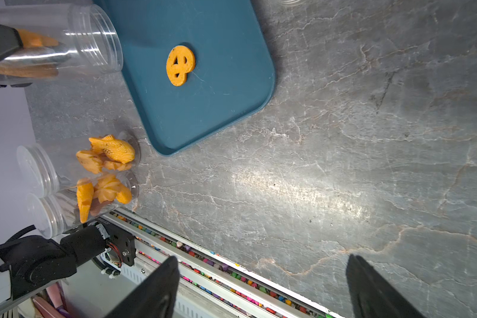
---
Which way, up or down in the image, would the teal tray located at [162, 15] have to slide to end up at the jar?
down
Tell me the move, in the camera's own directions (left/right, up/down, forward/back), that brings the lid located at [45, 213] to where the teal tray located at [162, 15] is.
6.0 inches to the right, 9.4 inches up, 0.0 inches forward
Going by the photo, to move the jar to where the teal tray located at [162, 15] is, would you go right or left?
right
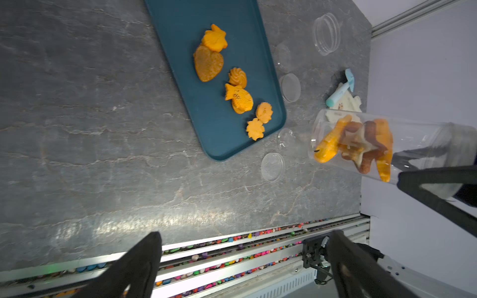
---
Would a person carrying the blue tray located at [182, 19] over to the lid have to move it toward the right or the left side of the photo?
right
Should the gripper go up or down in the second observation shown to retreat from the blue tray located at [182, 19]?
down
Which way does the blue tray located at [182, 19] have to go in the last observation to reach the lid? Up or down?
down
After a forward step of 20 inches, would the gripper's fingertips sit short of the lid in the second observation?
no
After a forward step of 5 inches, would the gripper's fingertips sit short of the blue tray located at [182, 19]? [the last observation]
yes
